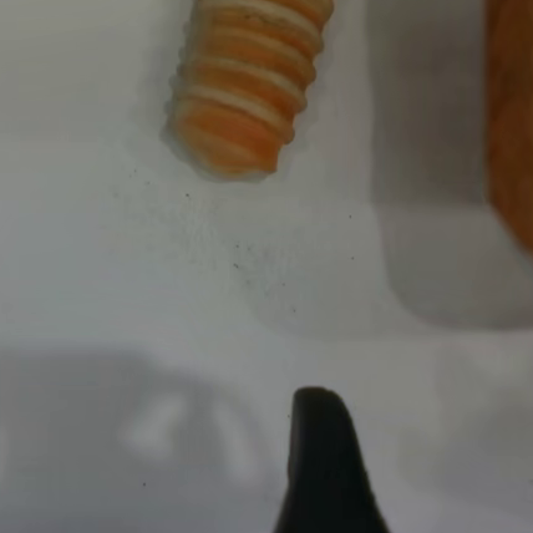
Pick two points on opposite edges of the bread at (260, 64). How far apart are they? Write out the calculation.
True span ~ 5.5 cm
Edges: (186, 45), (314, 78)
Span in the image = sqrt((314 - 186)**2 + (78 - 45)**2) = 132 px
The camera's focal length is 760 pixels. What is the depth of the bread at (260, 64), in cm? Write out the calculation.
Distance = focal length * true span / span in the image = 760 * 5.5 / 132 = 31.7 cm
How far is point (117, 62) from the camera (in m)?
0.36
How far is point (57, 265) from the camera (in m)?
0.34
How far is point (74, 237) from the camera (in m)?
0.34
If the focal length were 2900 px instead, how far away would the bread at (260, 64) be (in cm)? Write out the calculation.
Distance = focal length * true span / span in the image = 2900 * 5.5 / 132 = 120.8 cm
